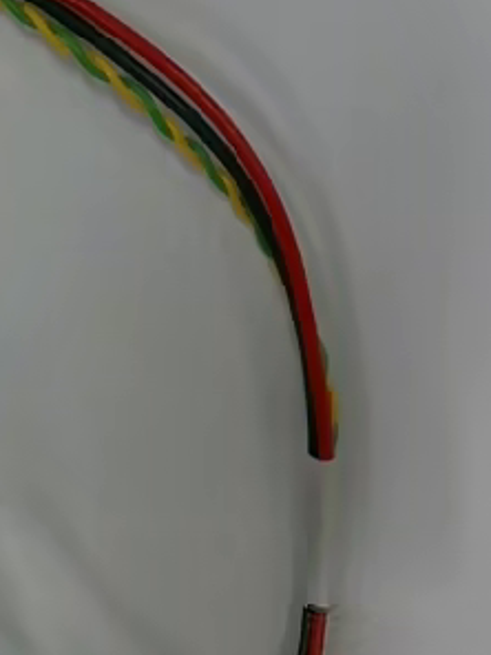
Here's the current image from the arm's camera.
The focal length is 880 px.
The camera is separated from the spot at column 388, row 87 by 11 centimetres.
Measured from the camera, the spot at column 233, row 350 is 12 centimetres away.
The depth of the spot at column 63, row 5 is 11 centimetres.
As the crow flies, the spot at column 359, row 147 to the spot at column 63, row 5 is 4 centimetres.
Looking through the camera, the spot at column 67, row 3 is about 11 centimetres away.
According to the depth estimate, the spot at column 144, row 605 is 13 centimetres from the camera.
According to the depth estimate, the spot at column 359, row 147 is 11 centimetres from the camera.
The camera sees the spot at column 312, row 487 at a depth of 13 centimetres.
